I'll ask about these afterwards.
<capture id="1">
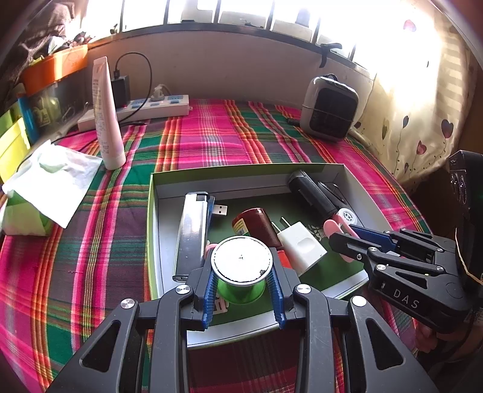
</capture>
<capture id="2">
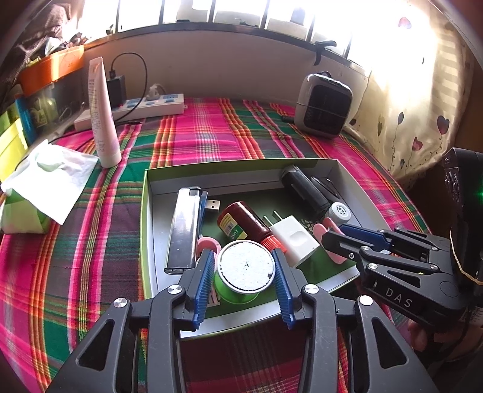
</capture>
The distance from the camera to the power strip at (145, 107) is 296 mm.
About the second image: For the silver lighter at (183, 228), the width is 23 mm.
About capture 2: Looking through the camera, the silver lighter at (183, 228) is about 134 mm away.
